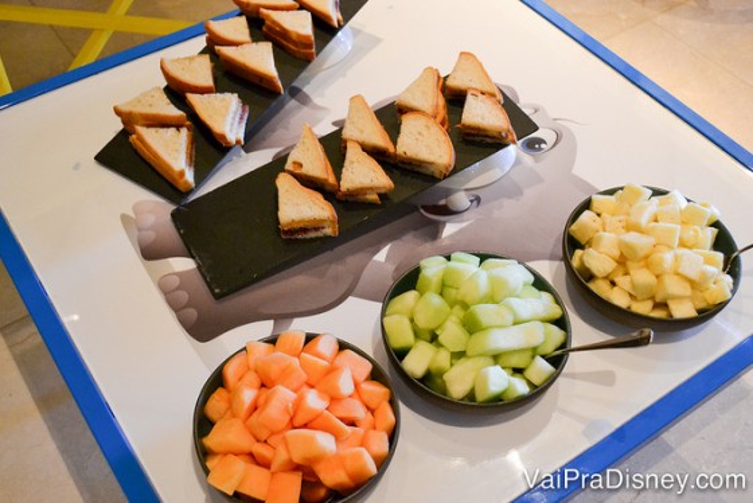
Q: From this vantage point, how far off is the green melon cube at (504, 339) (mm)? Roughly is fine.
A: 1129 millimeters
Q: will need to grip the black bowl at (468, 404), how wide is it
Give it in mm. Roughly is fine.
A: 198 millimeters
Q: Check whether the green melon cube at (504, 339) measures more than 10 millimeters from side to side.
A: Yes
Q: What would you say the width of the bowl of honeydew cube at (475, 331) is (mm)? Roughly is fine.
A: 207 millimeters
